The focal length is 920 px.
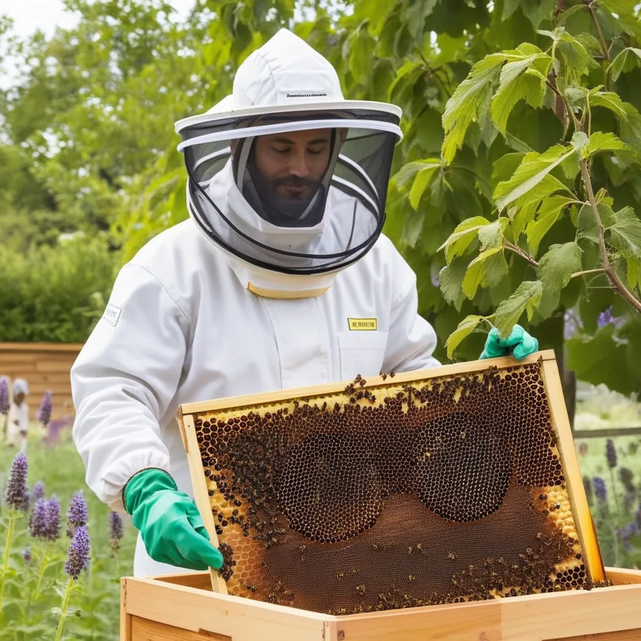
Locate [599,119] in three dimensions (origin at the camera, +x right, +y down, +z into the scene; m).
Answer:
(0.97, -0.70, 3.19)

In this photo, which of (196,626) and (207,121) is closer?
(196,626)

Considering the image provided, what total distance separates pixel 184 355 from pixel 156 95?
11056 millimetres

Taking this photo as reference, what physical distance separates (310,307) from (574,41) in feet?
3.42

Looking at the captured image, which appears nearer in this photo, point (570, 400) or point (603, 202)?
point (603, 202)

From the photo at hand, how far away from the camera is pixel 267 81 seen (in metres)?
2.57

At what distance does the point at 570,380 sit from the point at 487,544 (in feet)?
11.7

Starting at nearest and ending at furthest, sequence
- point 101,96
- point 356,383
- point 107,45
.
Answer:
1. point 356,383
2. point 107,45
3. point 101,96

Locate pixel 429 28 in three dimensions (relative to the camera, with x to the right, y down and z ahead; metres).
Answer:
(0.42, -1.13, 3.58)

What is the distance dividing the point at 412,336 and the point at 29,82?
93.1ft

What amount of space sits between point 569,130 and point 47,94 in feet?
90.3

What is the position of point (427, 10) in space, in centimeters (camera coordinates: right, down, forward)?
(40, -116, 347)

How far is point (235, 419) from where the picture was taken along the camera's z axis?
207 centimetres

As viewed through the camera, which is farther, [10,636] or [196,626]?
[10,636]

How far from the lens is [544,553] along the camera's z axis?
210cm

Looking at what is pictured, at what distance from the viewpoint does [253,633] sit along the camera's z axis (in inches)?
66.9

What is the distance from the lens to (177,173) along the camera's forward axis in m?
5.19

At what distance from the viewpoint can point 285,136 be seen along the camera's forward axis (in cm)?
257

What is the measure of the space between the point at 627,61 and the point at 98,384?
77.8 inches

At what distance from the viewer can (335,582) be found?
199cm

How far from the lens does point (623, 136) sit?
2.72 meters

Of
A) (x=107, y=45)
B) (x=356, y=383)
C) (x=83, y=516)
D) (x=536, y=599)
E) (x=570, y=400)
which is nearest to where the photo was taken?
(x=536, y=599)

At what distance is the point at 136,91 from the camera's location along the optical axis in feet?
44.9
